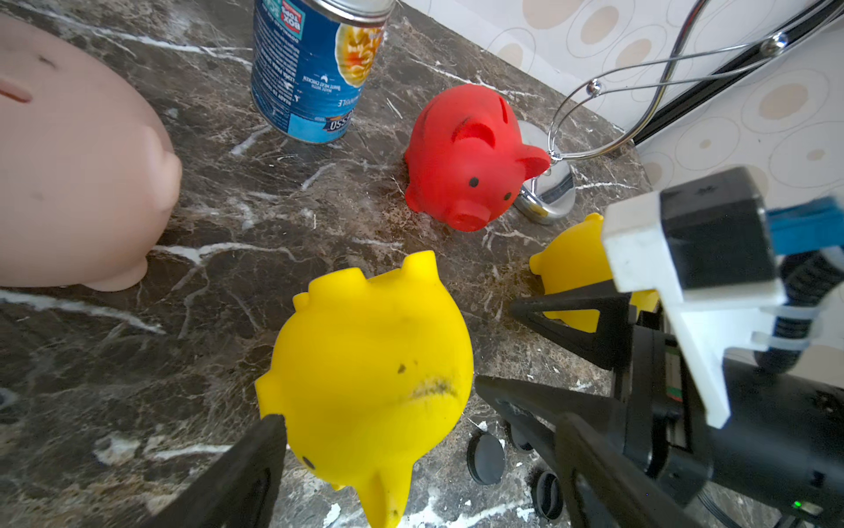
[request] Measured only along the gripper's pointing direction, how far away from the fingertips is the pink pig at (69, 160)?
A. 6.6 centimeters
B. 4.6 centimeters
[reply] B.
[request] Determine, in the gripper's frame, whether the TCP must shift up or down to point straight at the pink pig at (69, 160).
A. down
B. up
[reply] B.
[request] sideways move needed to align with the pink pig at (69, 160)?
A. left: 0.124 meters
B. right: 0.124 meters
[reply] A.
